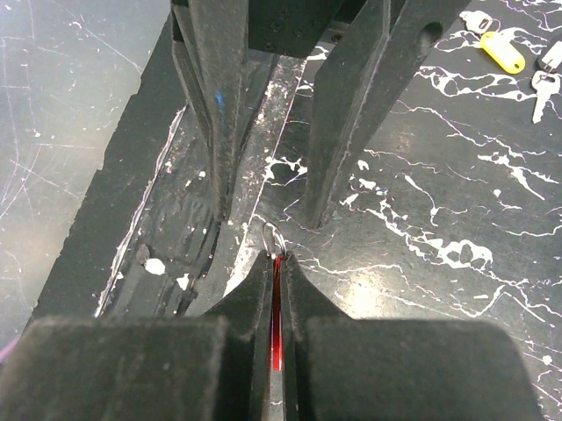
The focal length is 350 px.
Robot, how far are your fingertips from the silver key at (545,83)? Roughly is fine.

33 centimeters

How distant is the yellow key tag at (494,44) from the gripper fingertips? Roughly is fine.

32 centimeters

